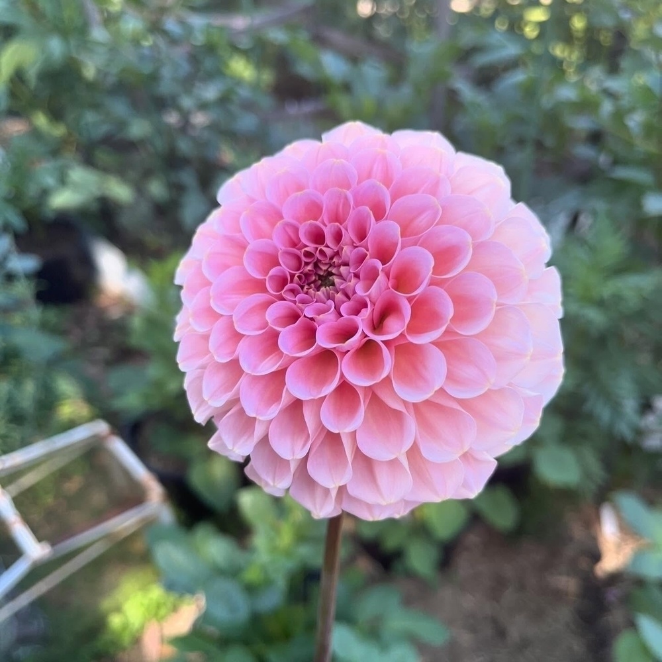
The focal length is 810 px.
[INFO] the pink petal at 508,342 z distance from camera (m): 0.216
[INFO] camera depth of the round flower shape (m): 0.225
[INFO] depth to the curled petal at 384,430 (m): 0.218
